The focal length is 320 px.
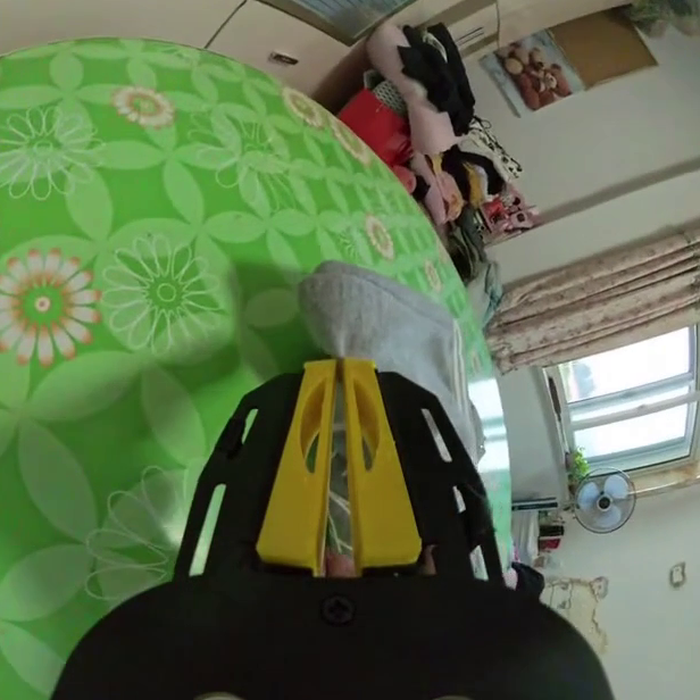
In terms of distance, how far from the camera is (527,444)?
257.8 cm

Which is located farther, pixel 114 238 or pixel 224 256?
pixel 224 256

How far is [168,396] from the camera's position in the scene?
18.5cm

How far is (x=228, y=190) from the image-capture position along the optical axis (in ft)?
0.907

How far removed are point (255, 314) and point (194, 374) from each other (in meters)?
0.078

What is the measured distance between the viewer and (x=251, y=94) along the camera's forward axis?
1.171 ft

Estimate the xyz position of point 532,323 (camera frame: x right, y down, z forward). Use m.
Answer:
(1.185, -0.181, 1.903)

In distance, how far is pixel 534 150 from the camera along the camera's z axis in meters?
1.630

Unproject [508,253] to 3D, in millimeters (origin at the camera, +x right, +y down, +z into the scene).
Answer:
(1077, -652, 1987)

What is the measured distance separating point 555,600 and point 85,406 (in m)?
3.565

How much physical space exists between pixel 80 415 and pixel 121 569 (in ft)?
0.303

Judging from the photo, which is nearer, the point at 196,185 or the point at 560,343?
the point at 196,185

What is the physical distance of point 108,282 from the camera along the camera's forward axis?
0.559 feet

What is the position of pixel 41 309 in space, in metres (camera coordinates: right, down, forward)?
(-0.179, -0.027, 0.132)

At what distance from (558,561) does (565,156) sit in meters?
3.533

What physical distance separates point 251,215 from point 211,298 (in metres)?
0.110

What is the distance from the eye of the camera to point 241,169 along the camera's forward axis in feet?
0.976

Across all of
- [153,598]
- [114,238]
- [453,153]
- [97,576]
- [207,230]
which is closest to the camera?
[153,598]

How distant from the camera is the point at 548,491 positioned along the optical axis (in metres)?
2.559

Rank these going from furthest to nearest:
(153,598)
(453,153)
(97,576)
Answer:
(453,153)
(97,576)
(153,598)

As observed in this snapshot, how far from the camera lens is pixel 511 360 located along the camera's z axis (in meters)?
2.162

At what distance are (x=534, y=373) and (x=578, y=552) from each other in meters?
2.017

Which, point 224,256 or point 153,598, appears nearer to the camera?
point 153,598
